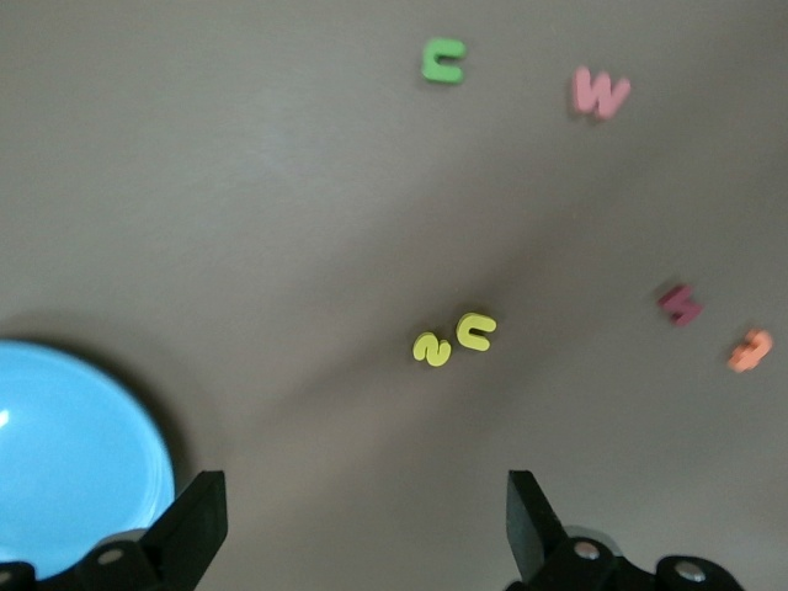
To grab the blue plate at pixel x=74, y=457, do I steer left or right?
left
From where this photo was taken, how far away is the blue plate at pixel x=74, y=457?
~13 inches
